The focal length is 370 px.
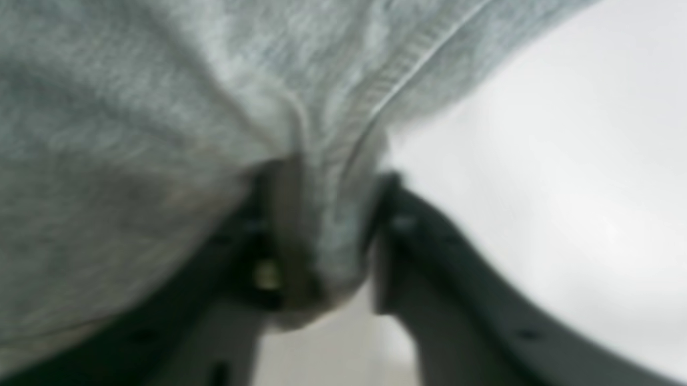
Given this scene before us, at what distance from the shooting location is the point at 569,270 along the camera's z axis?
15.1 cm

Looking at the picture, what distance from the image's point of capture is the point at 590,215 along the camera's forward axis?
15.0 centimetres

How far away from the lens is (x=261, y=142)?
11.4cm

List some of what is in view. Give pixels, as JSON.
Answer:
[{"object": "cloth", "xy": [76, 131]}]

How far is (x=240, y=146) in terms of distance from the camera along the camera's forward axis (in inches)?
4.49

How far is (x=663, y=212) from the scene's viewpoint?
0.149m

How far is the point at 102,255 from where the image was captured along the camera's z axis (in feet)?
0.397

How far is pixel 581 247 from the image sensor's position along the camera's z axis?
0.150 meters

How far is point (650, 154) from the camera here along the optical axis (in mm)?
148

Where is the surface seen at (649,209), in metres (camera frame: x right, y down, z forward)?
(0.124, 0.007, 0.149)
